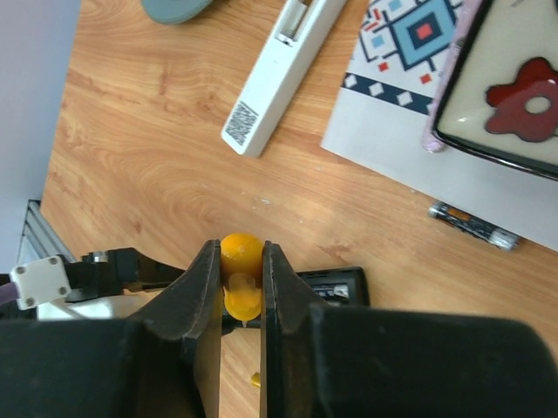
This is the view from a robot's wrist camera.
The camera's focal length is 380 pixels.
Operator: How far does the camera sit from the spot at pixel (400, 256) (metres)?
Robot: 0.231 m
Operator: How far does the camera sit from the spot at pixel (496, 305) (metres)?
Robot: 0.199 m
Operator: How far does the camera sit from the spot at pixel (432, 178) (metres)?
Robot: 0.217 m
